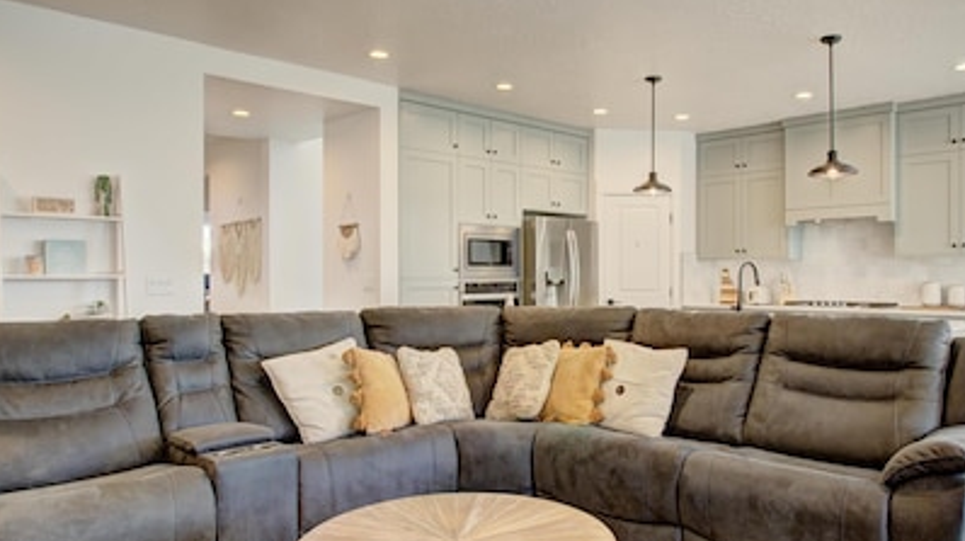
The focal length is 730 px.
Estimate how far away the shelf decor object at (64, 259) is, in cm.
412.9
